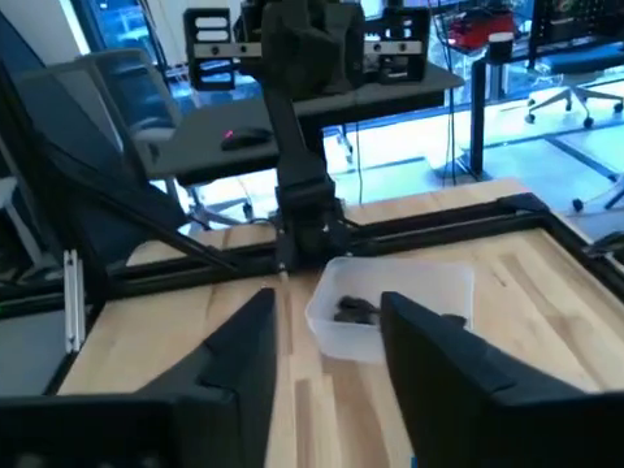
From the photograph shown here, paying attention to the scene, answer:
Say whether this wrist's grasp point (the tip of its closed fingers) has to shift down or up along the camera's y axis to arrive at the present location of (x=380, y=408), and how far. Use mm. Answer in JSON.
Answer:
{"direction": "down", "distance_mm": 166}

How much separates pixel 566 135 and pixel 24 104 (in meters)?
3.320

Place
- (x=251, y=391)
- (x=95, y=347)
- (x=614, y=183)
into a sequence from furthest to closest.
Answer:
(x=614, y=183) → (x=95, y=347) → (x=251, y=391)

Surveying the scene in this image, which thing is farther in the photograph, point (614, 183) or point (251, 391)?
point (614, 183)

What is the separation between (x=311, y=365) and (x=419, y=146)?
2.908 metres

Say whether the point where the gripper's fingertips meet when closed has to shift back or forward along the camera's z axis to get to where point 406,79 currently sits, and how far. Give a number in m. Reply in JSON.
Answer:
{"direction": "forward", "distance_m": 0.235}

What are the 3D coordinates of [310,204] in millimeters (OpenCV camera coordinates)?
(-3, -44, 634)

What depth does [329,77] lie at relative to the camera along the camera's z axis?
0.950 feet

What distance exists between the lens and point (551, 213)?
2.192ft

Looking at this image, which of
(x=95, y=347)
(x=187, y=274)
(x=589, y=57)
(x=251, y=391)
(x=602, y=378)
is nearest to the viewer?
(x=251, y=391)

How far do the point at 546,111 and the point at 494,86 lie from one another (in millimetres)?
462

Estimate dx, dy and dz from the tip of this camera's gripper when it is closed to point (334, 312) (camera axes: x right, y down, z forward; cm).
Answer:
(2.3, 8.7, 46.0)

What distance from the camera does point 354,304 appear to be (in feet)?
1.890

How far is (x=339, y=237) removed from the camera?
66.5 centimetres

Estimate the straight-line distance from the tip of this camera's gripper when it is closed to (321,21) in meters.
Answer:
0.249

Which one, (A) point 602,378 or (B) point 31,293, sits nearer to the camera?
(A) point 602,378

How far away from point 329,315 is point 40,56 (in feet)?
10.577

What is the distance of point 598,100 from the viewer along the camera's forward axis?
3352 millimetres

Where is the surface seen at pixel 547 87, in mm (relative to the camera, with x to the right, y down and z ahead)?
(1875, -1164, 3376)

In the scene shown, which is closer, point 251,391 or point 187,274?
point 251,391

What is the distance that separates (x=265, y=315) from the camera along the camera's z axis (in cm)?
8.6

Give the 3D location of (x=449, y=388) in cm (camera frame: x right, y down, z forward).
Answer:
(2.3, 2.6, 7.1)

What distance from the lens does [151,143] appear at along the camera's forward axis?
1858mm

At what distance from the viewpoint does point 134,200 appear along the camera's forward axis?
0.638m

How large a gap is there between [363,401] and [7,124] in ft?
1.841

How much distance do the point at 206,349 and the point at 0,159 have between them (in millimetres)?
2998

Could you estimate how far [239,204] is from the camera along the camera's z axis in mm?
2534
